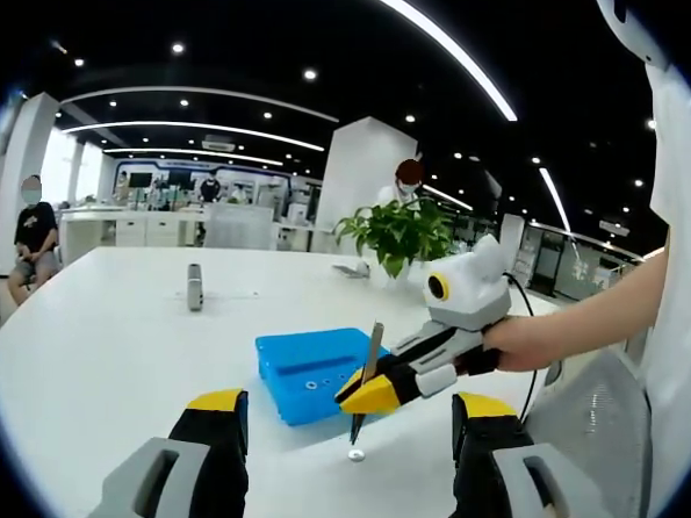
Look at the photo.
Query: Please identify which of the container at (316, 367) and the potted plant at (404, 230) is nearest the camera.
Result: The container
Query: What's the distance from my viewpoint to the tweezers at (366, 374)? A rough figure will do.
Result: 19cm
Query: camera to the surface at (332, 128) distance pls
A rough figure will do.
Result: 401cm
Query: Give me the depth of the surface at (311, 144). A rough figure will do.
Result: 461cm
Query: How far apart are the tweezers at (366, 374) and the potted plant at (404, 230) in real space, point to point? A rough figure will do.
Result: 59cm
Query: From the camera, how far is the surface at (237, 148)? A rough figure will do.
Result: 458cm
